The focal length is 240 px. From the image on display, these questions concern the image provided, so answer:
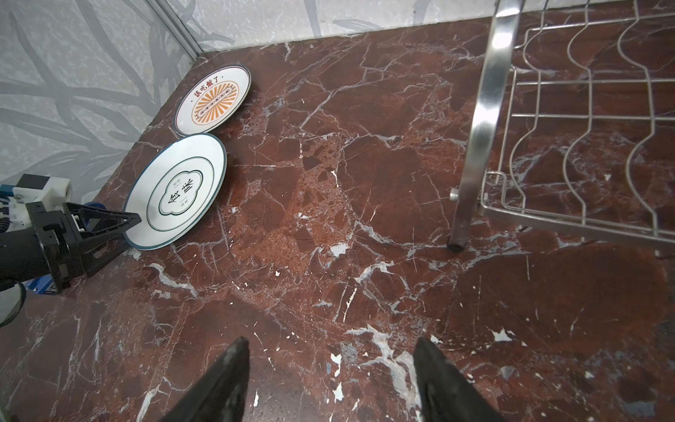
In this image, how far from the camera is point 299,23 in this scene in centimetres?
49.9

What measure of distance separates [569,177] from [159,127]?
2.269ft

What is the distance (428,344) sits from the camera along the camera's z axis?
85mm

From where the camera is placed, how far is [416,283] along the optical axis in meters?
0.226

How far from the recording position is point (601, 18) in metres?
0.281

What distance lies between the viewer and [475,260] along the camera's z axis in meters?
0.218

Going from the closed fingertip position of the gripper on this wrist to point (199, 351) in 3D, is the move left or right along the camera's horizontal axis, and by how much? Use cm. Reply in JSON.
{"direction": "left", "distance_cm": 14.6}

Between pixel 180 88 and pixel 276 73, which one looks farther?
pixel 180 88

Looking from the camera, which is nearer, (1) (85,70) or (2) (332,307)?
(2) (332,307)

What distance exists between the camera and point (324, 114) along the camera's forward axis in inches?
14.47

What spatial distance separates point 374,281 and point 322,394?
10.5 cm

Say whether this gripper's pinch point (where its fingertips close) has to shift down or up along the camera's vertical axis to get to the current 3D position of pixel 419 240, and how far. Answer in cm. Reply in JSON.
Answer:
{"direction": "up", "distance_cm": 2.4}

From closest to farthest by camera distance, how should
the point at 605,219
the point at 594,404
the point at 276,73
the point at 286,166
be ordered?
the point at 594,404 < the point at 605,219 < the point at 286,166 < the point at 276,73

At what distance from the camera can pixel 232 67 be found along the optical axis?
19.62 inches

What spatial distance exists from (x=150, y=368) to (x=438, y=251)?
34.9 cm

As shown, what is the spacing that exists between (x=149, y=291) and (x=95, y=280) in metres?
0.133

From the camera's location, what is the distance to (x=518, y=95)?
0.274 meters

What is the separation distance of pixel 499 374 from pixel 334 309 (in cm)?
14.1

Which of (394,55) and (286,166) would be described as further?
(394,55)

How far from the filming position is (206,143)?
1.343 ft

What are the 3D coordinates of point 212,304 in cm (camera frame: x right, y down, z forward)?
(-14.2, 10.5, 29.0)

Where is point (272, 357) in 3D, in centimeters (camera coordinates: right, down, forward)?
(-5.7, 13.7, 24.1)

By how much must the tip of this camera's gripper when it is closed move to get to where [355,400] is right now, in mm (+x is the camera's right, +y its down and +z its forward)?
(24, 100, 109)

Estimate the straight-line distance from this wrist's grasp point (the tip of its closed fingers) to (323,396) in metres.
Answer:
0.157

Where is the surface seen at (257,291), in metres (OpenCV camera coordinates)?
(-0.083, 0.086, 0.278)

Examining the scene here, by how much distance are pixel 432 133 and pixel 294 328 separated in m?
0.264

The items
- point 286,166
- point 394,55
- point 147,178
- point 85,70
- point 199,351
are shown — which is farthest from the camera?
point 85,70
